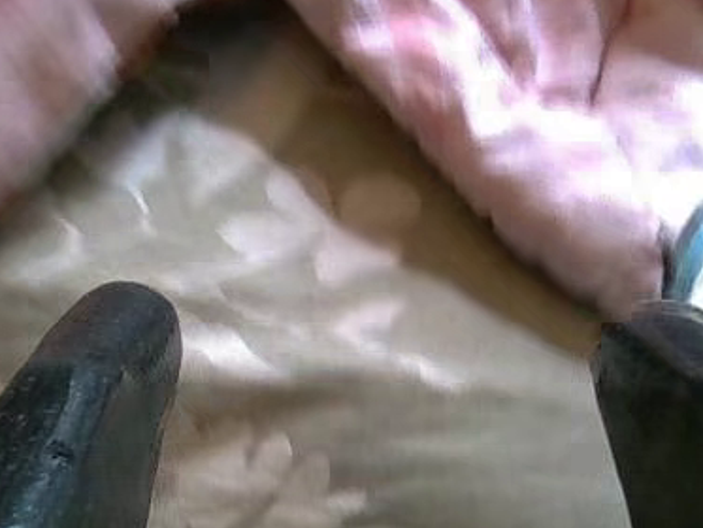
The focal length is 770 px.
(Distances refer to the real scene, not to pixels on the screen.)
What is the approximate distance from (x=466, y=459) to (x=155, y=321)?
0.129 metres

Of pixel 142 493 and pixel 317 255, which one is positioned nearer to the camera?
pixel 142 493

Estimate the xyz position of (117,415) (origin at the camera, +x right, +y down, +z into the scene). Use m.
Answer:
(-0.022, 0.014, 0.071)

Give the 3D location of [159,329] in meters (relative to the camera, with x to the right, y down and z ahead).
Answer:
(-0.024, 0.008, 0.092)

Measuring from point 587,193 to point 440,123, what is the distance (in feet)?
0.149

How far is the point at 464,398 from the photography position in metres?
0.205

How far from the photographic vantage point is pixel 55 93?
0.209 meters

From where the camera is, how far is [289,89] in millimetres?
257

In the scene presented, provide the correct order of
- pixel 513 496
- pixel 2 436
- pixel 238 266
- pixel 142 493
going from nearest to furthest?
pixel 2 436
pixel 142 493
pixel 513 496
pixel 238 266

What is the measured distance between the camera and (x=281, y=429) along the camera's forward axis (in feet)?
0.679

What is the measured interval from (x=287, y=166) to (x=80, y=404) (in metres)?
0.182

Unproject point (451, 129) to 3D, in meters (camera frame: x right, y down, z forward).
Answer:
(0.028, -0.038, 0.218)

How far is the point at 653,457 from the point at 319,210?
0.162m

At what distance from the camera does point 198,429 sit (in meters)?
0.209

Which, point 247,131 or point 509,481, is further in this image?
point 247,131

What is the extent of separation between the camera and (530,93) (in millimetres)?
234

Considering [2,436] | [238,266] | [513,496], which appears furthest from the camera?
[238,266]

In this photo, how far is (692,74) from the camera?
243mm

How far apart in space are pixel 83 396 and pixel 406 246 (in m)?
0.168

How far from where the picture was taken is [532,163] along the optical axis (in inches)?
8.35

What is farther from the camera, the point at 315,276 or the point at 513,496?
the point at 315,276

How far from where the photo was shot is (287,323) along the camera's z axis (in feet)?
0.709

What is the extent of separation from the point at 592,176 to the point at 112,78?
0.453ft
